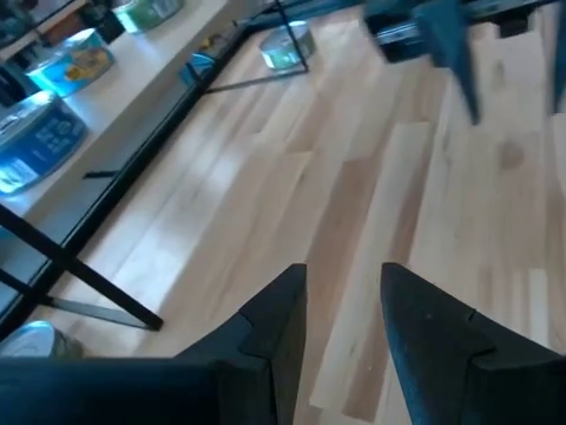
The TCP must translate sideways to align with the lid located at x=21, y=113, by 9.0 inches left.
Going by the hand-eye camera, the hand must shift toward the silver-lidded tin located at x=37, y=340 down.
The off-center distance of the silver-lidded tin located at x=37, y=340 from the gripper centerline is 10.2 inches left.
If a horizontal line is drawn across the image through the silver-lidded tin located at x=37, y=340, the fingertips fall above it.
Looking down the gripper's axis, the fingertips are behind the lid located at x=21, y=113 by 7.6 inches.
